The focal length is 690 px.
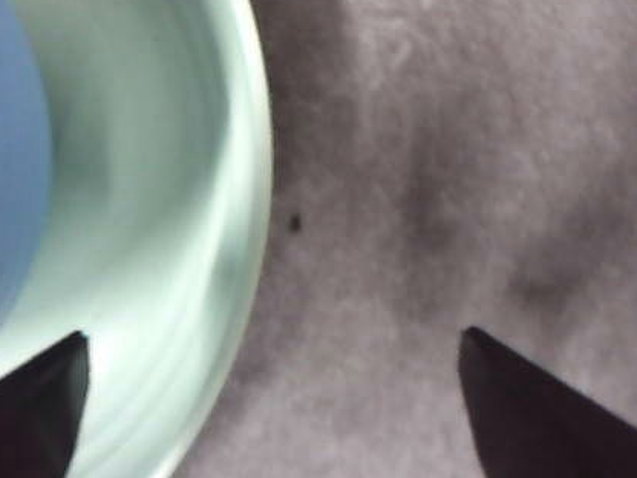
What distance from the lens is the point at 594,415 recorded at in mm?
94

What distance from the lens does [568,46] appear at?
0.140m

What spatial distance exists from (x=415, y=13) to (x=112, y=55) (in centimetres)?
7.2

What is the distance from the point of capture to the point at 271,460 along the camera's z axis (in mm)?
157

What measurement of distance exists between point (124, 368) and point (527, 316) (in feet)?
0.289

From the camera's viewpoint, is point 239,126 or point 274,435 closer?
point 239,126

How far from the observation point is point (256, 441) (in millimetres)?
158

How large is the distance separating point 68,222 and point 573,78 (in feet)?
0.387

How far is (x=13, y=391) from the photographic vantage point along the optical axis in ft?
0.319

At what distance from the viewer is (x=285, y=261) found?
155 mm

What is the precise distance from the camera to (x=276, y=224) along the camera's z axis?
6.09 inches

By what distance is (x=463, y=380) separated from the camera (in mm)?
124

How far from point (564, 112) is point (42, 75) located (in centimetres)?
12.1

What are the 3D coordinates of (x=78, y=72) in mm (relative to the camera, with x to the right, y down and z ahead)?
(-58, -40, 163)

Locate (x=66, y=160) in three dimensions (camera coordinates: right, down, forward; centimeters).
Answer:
(-6.2, -1.9, 16.5)

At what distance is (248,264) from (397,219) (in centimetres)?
3.7

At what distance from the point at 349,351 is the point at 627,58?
0.267 feet

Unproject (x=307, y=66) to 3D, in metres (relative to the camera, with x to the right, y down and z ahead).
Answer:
(-0.002, -0.038, 0.151)

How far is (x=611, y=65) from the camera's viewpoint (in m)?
0.139
